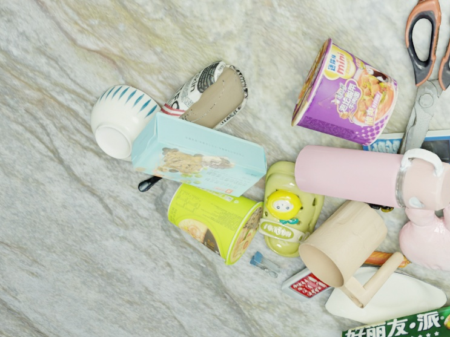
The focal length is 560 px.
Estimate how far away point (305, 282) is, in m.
0.922
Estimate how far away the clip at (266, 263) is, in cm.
95.8
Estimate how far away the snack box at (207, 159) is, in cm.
76.9
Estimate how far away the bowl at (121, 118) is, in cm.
82.6
